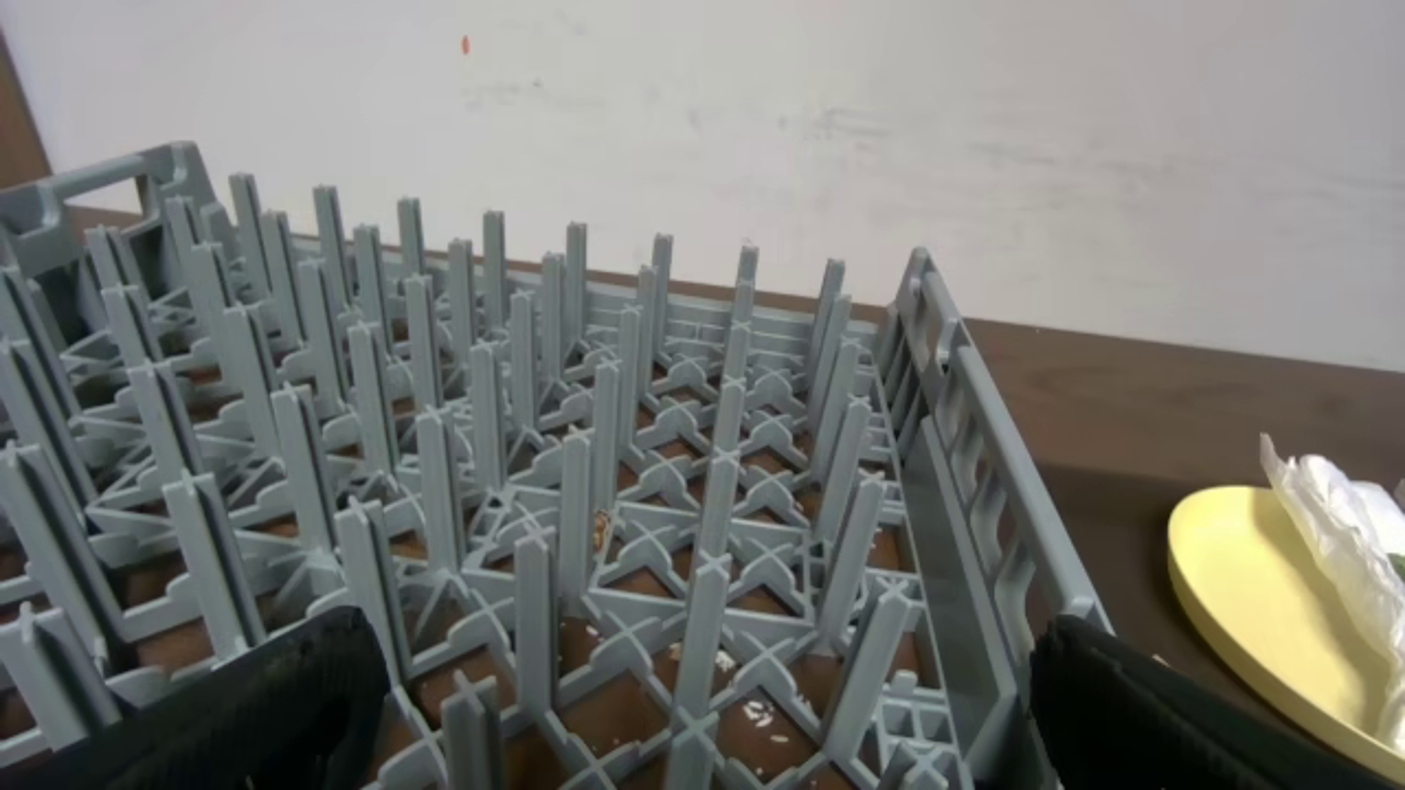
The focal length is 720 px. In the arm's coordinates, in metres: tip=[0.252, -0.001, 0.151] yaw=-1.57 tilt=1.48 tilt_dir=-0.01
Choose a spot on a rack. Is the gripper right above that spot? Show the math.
Rack: at (758, 714)
Where the gripper would land: below the picture
Error right in the picture ≈ 0.039 m
Error up in the picture ≈ 0.101 m
Picture right, in the arm's axes = (cos(yaw), sin(yaw)) = (cos(-1.57), sin(-1.57)) = (0.001, -1.000)
Picture up, in the arm's axes = (-sin(yaw), cos(yaw)) = (1.000, 0.001)
Move = error right × picture right + error up × picture up = 0.039 × (0.001, -1.000) + 0.101 × (1.000, 0.001) = (0.101, -0.039) m
Target = tip + move = (0.252, -0.001) + (0.101, -0.039) = (0.353, -0.040) m
Length of the move = √(0.101² + (-0.039)²) = 0.108 m
Lined up (within 0.02 m)? 0.108 ≥ 0.02, so no
